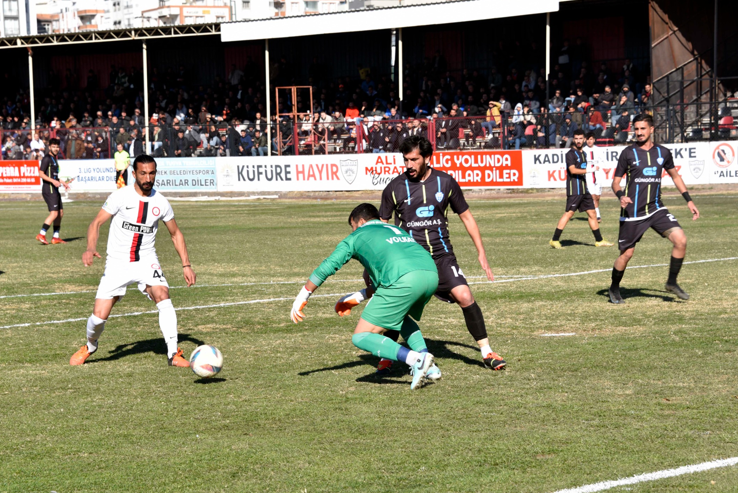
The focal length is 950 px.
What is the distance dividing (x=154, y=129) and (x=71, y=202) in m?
4.41

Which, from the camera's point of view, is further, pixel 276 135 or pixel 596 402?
pixel 276 135

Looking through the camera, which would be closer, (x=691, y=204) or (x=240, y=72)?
(x=691, y=204)

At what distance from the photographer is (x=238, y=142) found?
3671cm

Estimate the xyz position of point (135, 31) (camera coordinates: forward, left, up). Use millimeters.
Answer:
(41980, 10348, 9547)

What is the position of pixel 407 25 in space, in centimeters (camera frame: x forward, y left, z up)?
(3796, -152, 884)

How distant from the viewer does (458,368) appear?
829 centimetres

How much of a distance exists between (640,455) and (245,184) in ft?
104

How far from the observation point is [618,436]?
6.09m

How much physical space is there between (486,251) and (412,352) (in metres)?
10.3

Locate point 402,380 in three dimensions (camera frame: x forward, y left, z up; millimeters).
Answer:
(7945, -281, -1120)

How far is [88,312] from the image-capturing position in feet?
38.5

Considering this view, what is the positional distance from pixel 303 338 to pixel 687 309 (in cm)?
442

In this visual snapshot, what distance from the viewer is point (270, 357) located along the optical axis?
8.95 metres

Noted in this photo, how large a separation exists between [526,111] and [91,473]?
105 ft

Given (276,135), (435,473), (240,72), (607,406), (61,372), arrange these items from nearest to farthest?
(435,473) < (607,406) < (61,372) < (276,135) < (240,72)

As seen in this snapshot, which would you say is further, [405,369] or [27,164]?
[27,164]

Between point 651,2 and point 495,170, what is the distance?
341 inches

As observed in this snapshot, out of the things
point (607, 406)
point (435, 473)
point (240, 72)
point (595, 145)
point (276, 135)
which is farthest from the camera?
point (240, 72)

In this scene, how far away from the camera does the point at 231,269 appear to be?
1591 centimetres

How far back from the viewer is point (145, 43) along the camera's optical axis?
1655 inches

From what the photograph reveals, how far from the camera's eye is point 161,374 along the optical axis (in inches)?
327

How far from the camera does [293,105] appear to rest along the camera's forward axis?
41301mm
